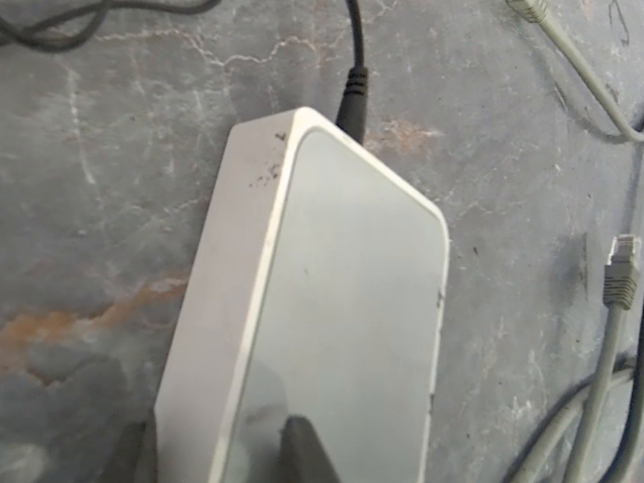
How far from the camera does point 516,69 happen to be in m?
0.260

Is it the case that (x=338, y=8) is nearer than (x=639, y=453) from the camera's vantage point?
Yes

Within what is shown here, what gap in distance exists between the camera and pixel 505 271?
0.791 feet

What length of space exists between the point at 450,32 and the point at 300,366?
15.7cm

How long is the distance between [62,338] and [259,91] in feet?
0.244

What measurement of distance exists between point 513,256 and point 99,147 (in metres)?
0.200

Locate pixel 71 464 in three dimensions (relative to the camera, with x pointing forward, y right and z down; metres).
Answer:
(0.092, -0.047, 0.039)

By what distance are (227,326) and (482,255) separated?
15.1 centimetres

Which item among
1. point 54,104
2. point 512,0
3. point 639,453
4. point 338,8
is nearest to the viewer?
point 54,104

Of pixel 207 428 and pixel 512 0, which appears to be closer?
pixel 207 428

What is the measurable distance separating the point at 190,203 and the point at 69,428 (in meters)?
0.049

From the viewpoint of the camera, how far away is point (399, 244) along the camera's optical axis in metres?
0.132

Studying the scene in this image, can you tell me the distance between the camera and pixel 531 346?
258 mm

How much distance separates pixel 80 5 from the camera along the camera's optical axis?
90 millimetres

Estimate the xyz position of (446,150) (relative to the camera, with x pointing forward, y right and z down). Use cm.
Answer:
(20.5, 4.5, -3.4)

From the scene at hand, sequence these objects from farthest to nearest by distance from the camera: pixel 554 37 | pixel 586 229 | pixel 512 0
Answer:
1. pixel 586 229
2. pixel 554 37
3. pixel 512 0

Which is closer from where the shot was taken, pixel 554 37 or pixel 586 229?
pixel 554 37

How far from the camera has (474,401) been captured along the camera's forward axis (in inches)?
8.46

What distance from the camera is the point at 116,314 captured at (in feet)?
0.323

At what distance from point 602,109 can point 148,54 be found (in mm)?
338

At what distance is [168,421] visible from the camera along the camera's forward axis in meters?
0.099

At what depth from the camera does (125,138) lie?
0.324ft

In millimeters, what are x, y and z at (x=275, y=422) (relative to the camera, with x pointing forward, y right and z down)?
(99, -10, 31)
